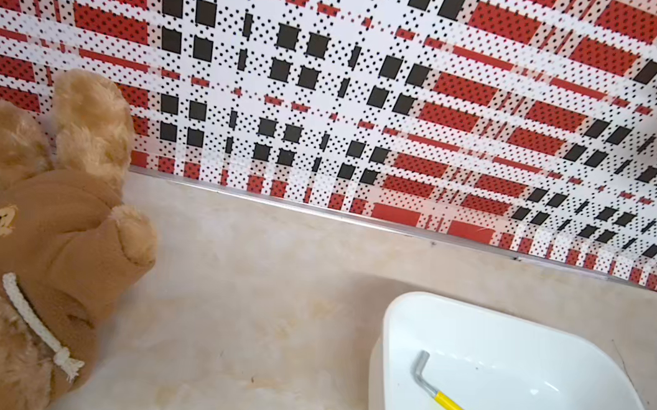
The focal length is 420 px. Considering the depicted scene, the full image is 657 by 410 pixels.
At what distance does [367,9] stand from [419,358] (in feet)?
1.062

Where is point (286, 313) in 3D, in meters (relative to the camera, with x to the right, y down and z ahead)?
(-0.043, 0.102, 0.409)

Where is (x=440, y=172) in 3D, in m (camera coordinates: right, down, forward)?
(0.143, -0.037, 0.561)

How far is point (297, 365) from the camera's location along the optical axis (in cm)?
37.3

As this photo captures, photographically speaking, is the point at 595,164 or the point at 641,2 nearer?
the point at 641,2

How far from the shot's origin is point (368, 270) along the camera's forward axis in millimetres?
490

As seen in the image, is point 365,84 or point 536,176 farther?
point 536,176

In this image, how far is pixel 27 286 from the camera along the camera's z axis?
246mm

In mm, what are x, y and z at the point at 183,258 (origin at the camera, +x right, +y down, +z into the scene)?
(-149, 51, 415)

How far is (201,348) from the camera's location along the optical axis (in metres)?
0.353

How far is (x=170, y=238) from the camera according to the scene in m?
0.428

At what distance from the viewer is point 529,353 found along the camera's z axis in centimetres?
42.5

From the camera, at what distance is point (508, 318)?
0.409m

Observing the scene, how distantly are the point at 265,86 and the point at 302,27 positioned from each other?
72 mm

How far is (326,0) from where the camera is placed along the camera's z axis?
1.355ft

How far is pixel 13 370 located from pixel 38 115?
341 millimetres

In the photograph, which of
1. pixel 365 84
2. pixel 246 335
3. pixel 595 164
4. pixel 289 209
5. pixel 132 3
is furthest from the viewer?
pixel 595 164

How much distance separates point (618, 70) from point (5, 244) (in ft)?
1.890

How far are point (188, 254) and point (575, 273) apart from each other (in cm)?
53.8

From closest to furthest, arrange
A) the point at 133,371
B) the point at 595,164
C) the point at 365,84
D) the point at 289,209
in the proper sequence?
the point at 133,371, the point at 365,84, the point at 289,209, the point at 595,164

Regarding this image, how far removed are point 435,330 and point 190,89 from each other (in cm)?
35.2

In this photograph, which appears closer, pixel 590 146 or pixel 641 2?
pixel 641 2

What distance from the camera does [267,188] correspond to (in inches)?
21.96
